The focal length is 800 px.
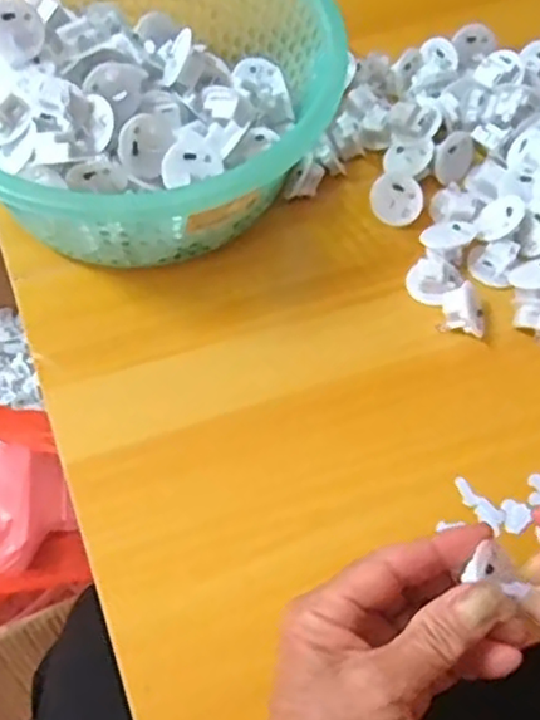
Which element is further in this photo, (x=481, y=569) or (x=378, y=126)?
(x=378, y=126)

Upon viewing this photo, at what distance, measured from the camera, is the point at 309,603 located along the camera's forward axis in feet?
1.061

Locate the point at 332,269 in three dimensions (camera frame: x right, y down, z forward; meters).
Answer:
(0.038, -0.055, 0.505)

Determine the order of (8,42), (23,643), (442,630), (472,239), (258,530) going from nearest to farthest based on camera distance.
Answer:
(442,630)
(258,530)
(8,42)
(472,239)
(23,643)

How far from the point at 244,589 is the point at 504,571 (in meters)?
0.128

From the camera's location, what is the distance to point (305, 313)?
0.485m

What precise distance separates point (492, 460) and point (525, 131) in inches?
8.79

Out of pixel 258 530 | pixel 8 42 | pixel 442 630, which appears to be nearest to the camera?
pixel 442 630

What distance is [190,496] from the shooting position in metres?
0.405

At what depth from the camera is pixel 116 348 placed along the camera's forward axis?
1.513ft

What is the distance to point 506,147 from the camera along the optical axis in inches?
21.21

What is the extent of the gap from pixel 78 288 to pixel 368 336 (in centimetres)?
17.5

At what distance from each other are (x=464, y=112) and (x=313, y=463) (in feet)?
0.858

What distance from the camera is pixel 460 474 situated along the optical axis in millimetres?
430

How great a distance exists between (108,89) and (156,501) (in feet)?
0.753

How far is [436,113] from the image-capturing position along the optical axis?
1.732 ft

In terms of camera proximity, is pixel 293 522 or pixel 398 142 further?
pixel 398 142

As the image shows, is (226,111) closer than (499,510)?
No

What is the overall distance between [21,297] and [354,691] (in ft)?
0.991

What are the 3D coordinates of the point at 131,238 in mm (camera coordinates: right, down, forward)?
(-77, -67, 444)

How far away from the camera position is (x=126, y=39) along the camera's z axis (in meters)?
0.480

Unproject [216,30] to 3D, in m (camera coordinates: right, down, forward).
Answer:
(-0.037, -0.221, 0.560)

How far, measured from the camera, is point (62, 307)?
47.3cm
